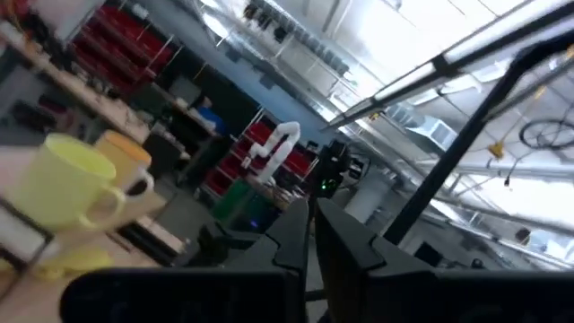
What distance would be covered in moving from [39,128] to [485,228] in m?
6.066

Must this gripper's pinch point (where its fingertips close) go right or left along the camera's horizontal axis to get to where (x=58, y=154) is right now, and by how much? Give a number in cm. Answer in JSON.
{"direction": "left", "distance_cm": 27.6}

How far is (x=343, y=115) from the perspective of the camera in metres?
4.519

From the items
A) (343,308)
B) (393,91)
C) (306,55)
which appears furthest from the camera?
(306,55)

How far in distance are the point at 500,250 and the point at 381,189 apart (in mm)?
1964

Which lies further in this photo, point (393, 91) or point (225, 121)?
point (225, 121)

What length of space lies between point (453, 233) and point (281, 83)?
3.751 meters

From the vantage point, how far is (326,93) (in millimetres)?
4503

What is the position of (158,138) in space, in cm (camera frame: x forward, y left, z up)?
(58.1, 26.2, 5.2)

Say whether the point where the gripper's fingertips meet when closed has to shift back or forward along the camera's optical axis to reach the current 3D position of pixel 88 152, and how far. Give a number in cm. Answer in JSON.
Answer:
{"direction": "forward", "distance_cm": 27.7}

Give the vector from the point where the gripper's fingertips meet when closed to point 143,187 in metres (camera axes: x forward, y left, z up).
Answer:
(0.381, 0.258, -0.019)

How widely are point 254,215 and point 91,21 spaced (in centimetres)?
403.0

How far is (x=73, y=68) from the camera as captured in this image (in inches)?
91.53

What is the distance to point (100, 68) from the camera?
175.67 inches

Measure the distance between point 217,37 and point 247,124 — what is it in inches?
60.80

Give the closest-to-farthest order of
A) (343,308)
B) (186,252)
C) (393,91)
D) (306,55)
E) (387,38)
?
(343,308) < (186,252) < (393,91) < (387,38) < (306,55)

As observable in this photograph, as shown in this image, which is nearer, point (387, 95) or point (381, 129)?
point (387, 95)

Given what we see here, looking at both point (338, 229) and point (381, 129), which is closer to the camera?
point (338, 229)

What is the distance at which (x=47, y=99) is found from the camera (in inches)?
121.22

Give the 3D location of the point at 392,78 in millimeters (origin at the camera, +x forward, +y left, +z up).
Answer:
(3730, -1332, 1109)

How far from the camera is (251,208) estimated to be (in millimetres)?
3174

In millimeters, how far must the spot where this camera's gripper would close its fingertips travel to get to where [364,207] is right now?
4861

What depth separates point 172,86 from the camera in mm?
4616

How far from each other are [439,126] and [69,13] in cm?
520.4

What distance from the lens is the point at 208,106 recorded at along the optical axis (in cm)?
472.8

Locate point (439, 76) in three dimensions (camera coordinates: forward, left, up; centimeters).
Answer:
(191.8, -100.3, 58.4)

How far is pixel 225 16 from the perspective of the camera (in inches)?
179.76
